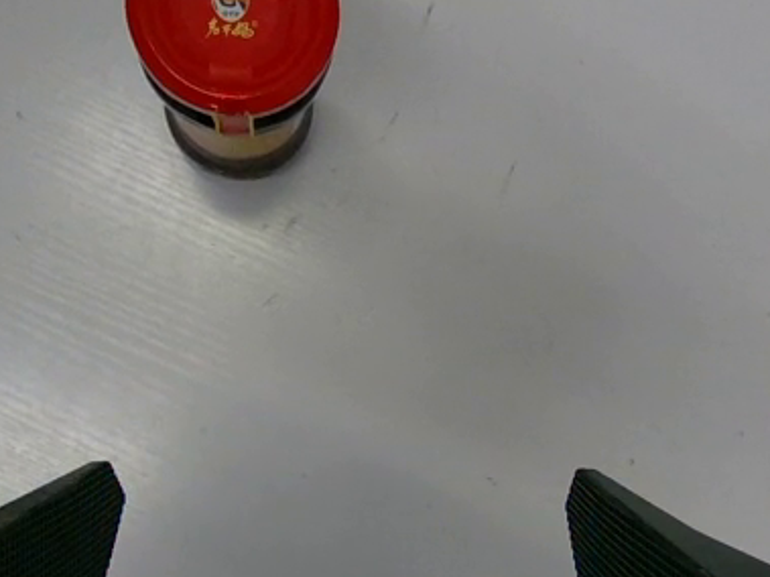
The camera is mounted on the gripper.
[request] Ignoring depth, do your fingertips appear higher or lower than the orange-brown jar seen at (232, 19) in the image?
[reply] In the image, the fingertips appear lower than the orange-brown jar seen at (232, 19).
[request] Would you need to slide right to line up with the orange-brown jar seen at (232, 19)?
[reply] no
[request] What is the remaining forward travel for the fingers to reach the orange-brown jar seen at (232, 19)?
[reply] 0.161 meters or so.
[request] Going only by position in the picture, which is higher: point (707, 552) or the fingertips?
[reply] The fingertips are higher in the picture.
